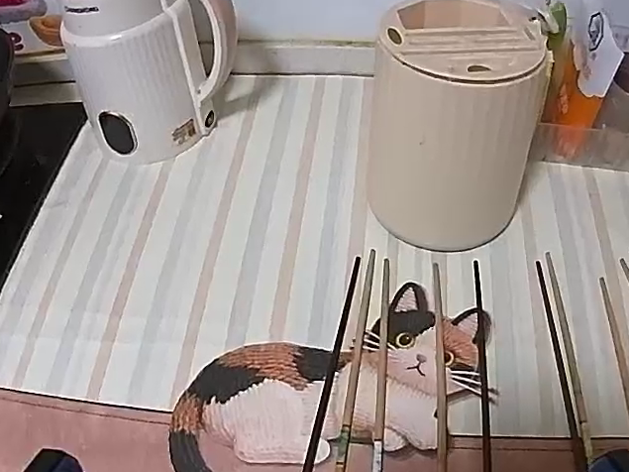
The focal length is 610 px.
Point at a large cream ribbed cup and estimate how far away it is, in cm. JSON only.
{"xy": [463, 69], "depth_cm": 43.4}
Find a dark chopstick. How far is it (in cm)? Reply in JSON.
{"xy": [308, 463], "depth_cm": 44.2}
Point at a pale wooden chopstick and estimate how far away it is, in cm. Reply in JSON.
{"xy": [358, 338], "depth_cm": 50.5}
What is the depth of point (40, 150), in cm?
67.7
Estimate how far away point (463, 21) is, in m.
0.455
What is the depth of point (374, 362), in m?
0.492
